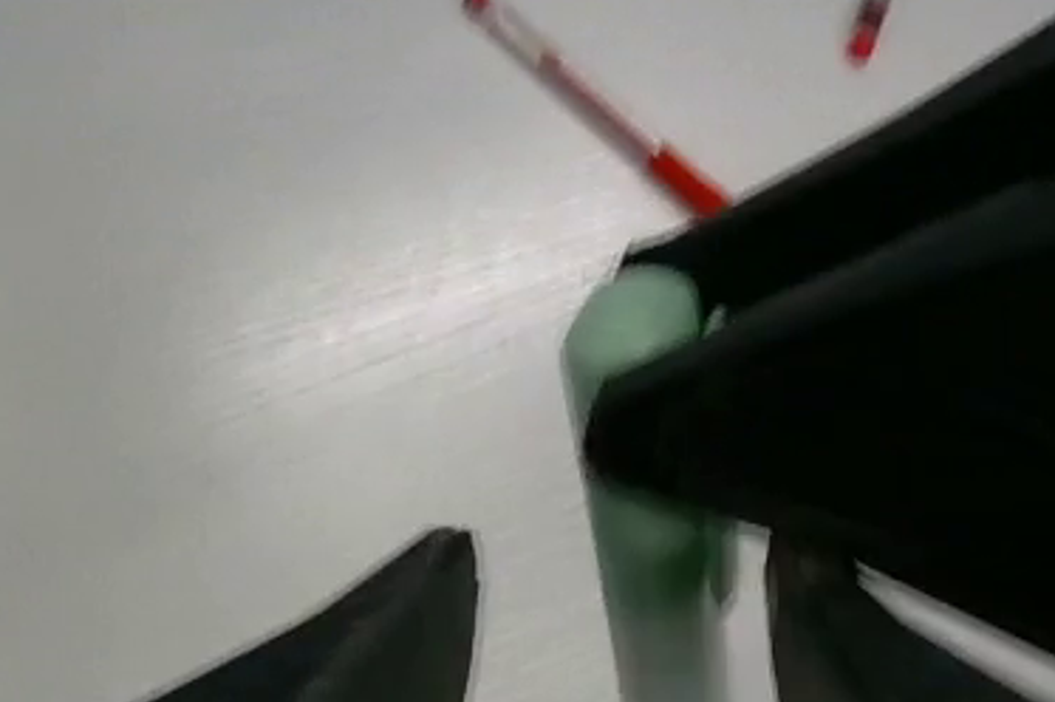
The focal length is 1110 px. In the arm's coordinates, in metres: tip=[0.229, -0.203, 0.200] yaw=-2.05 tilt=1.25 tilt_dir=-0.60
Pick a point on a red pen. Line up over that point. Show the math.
Red pen: at (504, 26)
Going straight down, the gripper lands at: (618, 546)
Error right in the picture ≈ 0.012 m (as if seen from straight overhead; perspective puts the point's pixel left of the landing spot)
Error up in the picture ≈ 0.218 m
Picture right, in the arm's axes = (cos(yaw), sin(yaw)) = (cos(-2.05), sin(-2.05)) = (-0.461, -0.887)
Picture up, in the arm's axes = (-sin(yaw), cos(yaw)) = (0.887, -0.461)
Move = error right · picture right + error up · picture up = 0.012 · (-0.461, -0.887) + 0.218 · (0.887, -0.461) = (0.188, -0.111) m
Goal = tip + move = (0.229, -0.203) + (0.188, -0.111) = (0.417, -0.314) m
Length of the move = √(0.188² + (-0.111)²) = 0.218 m
Lined up to begin with (within 0.02 m)? 0.218 ≥ 0.02, so no
